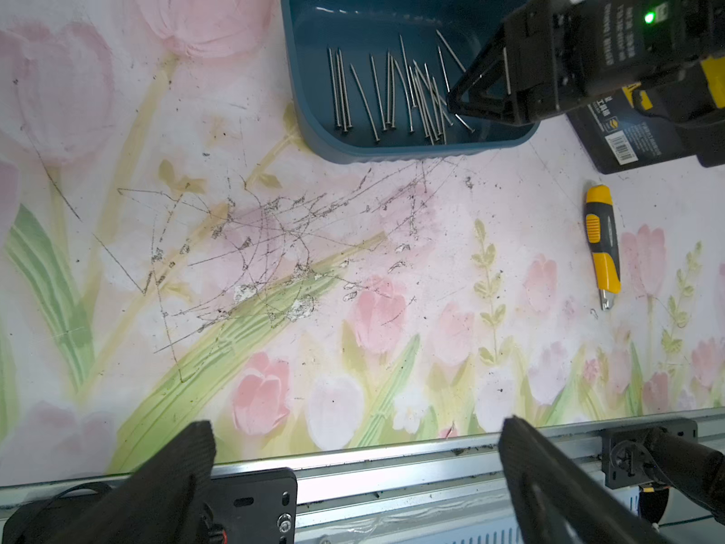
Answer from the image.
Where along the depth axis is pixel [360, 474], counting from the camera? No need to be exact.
~12 in
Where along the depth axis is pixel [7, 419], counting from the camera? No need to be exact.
~8 in
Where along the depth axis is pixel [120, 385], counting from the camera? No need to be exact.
~9 in
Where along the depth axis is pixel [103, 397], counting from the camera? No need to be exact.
~9 in
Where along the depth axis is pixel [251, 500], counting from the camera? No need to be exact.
~10 in
